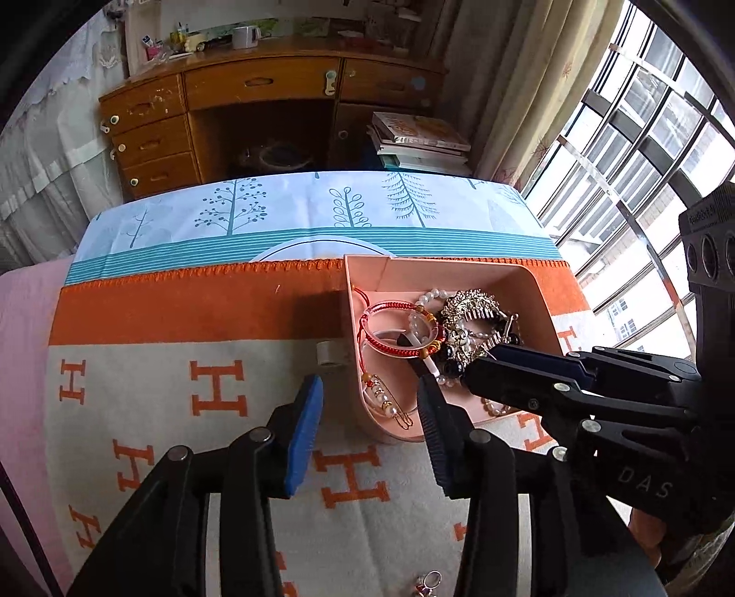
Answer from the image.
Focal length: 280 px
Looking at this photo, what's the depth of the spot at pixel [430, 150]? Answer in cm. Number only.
66.2
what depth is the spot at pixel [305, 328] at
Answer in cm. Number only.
22.4
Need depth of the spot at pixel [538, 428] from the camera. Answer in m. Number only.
0.211
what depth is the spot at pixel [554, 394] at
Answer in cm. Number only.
8.7
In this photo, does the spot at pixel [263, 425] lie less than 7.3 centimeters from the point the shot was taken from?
No.
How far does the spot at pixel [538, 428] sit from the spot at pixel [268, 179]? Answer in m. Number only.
0.404
